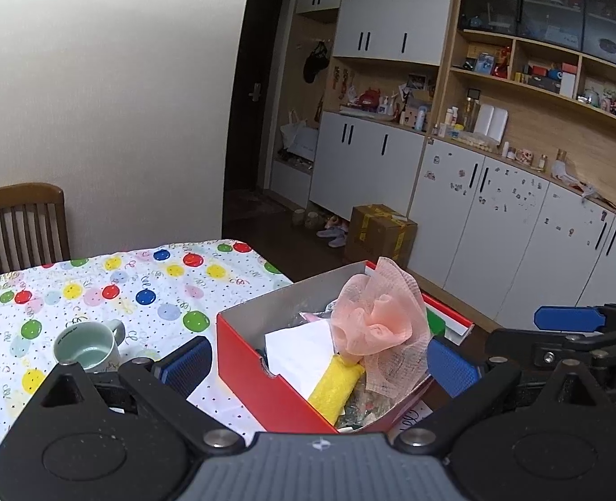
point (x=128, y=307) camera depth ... 51 cm.
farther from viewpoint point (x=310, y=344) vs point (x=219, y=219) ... Point (x=219, y=219).
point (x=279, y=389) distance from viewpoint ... 31 cm.
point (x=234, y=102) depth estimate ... 287 cm.
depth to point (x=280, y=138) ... 316 cm.
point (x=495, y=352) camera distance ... 15 cm.
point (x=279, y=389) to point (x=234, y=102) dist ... 304 cm.
